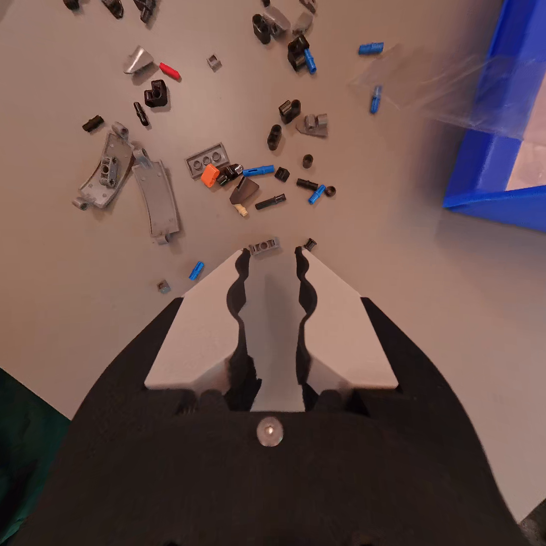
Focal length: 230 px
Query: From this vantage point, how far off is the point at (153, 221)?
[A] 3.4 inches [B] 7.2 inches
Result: [B] 7.2 inches
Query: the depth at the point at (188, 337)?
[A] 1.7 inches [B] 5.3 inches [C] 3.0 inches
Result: [C] 3.0 inches
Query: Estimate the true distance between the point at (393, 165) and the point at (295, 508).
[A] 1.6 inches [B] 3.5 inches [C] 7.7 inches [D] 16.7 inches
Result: [C] 7.7 inches
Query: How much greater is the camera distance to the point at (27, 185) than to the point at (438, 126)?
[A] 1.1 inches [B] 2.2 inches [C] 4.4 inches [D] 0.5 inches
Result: [A] 1.1 inches
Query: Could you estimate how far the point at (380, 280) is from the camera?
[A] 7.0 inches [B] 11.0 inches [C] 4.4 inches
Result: [A] 7.0 inches
